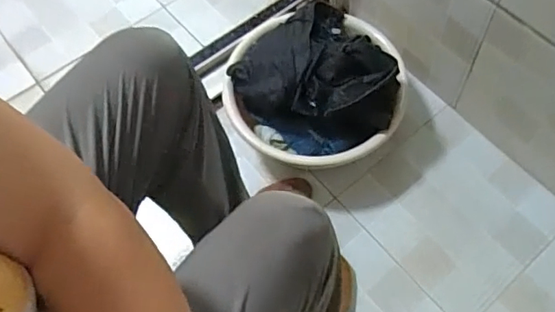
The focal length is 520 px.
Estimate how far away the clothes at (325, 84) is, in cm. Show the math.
Edges: (226, 84), (405, 84)
Actual size ≈ 30.9 cm
Size in pixels = 405 − 226 = 179 px
Distance from the camera = focal length × actual size ÷ size in pixels = 520 × 30.9 ÷ 179 = 89.8 cm
